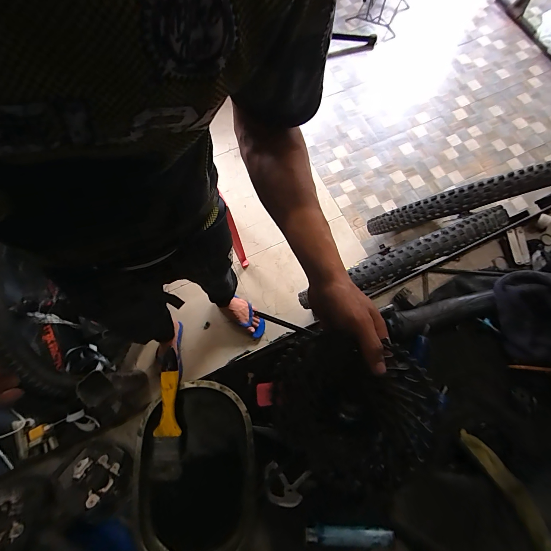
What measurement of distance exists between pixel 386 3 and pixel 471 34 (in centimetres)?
54.6

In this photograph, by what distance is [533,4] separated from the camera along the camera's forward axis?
1.735m

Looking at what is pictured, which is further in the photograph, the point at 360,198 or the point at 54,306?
the point at 360,198

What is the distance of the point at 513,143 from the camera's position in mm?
1483

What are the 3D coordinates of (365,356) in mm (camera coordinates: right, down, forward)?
(98, 88, 316)

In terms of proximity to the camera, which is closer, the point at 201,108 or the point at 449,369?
the point at 201,108

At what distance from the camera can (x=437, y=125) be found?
5.073 feet

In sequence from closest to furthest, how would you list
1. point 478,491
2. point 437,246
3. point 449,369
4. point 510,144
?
point 478,491 → point 449,369 → point 437,246 → point 510,144

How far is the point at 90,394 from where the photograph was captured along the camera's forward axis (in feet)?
2.899

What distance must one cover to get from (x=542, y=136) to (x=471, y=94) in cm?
42.2

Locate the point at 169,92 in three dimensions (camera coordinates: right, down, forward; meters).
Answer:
(-0.076, -0.131, 0.207)

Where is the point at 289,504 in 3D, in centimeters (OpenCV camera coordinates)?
(1.9, 30.2, 38.4)

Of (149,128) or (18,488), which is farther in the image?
(18,488)

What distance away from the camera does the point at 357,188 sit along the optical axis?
4.903ft

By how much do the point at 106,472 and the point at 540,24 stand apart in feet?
8.916

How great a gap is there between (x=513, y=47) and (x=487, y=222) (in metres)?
1.812

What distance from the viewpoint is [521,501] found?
0.342 m

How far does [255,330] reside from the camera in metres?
1.247

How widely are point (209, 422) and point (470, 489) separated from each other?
0.347m

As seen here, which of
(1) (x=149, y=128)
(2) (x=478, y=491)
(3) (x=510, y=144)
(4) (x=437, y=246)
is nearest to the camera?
(1) (x=149, y=128)

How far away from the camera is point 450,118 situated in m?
1.594

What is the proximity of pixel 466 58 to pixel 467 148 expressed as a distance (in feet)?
2.094

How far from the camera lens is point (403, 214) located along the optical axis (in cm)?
92.8
